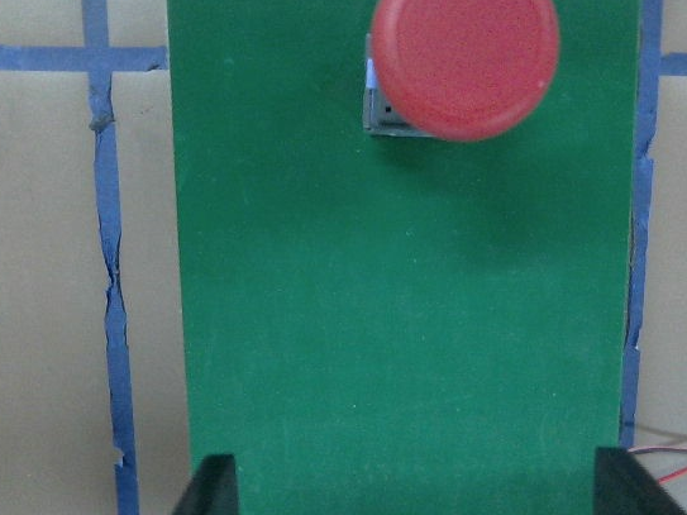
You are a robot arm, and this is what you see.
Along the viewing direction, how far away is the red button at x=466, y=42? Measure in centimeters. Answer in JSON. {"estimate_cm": 13.0}
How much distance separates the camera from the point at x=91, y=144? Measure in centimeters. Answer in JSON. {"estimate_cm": 25.7}
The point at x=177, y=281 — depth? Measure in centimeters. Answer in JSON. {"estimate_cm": 26.7}
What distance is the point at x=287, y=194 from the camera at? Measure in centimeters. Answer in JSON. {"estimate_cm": 18.9}
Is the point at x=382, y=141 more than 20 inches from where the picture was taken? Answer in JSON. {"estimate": false}
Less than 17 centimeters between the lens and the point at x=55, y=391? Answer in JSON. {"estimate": false}
